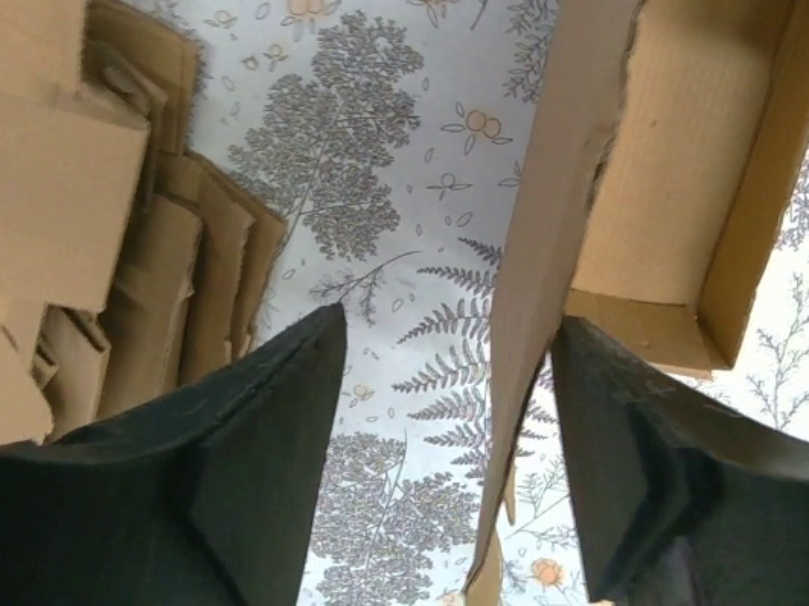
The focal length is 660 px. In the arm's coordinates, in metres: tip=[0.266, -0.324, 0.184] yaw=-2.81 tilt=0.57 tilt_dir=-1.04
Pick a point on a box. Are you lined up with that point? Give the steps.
Box: at (703, 12)
Spot straight below the gripper: (493, 174)
Offset right in the image ~ 0.087 m
Offset up in the image ~ 0.073 m
Image right, in the arm's axes = (cos(yaw), sin(yaw)) = (cos(-2.81), sin(-2.81)) = (-0.946, -0.326)
Image up, in the arm's axes = (-sin(yaw), cos(yaw)) = (0.326, -0.946)
Move = offset right * image right + offset up * image up = 0.087 * (-0.946, -0.326) + 0.073 * (0.326, -0.946) = (-0.059, -0.097) m
Goal = tip + move = (0.266, -0.324) + (-0.059, -0.097) = (0.207, -0.421) m
Distance to move = sqrt((-0.059)**2 + (-0.097)**2) = 0.114 m
Lined up (within 0.02 m)? 0.114 >= 0.02, so no
